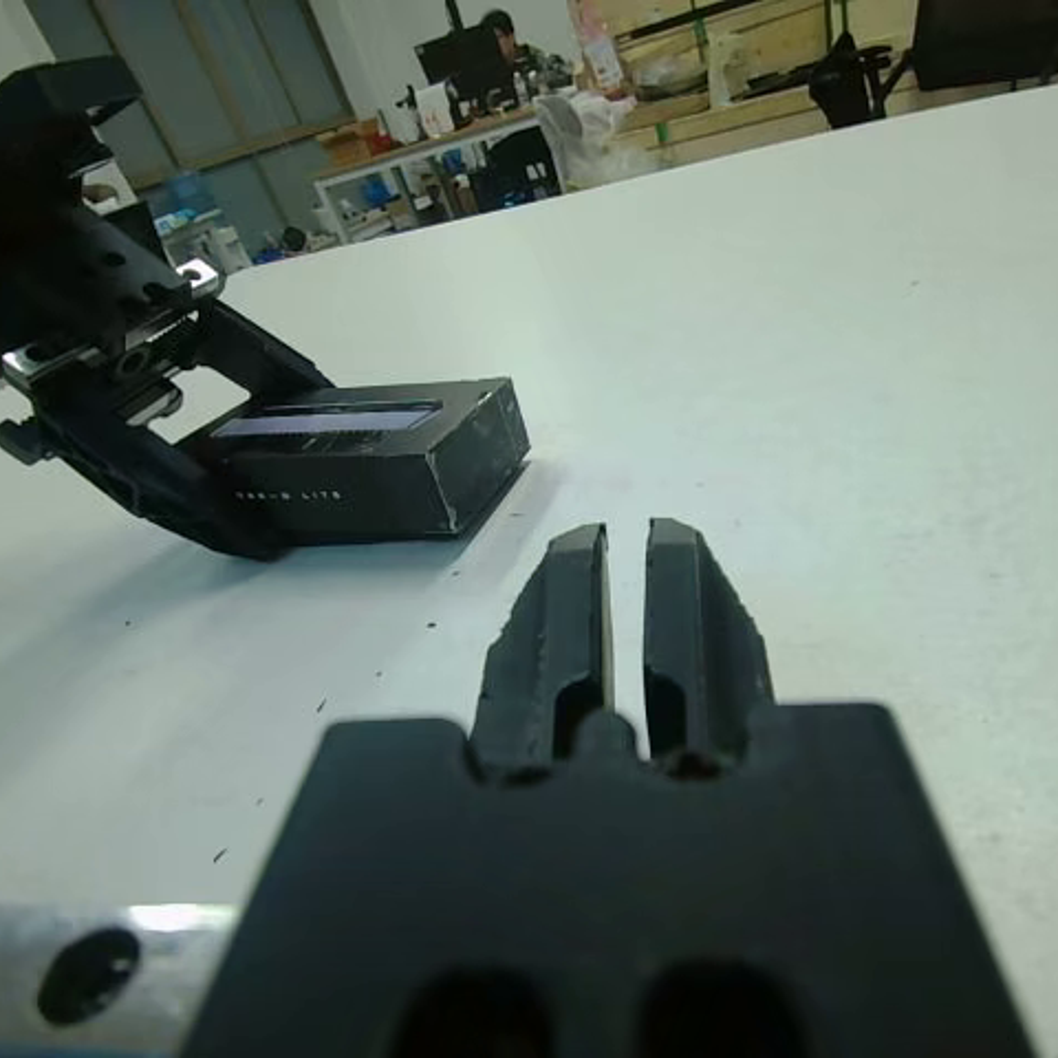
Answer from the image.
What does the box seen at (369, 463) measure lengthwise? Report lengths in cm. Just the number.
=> 9.7
